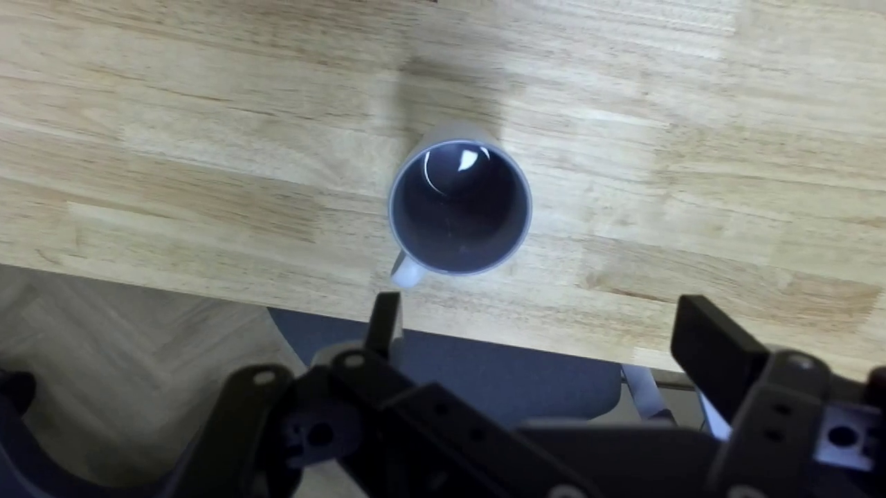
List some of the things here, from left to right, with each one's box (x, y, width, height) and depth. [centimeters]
- dark gray chair: [269, 308, 353, 120], 77.6 cm
- gray mug: [388, 121, 144, 167], 41.0 cm

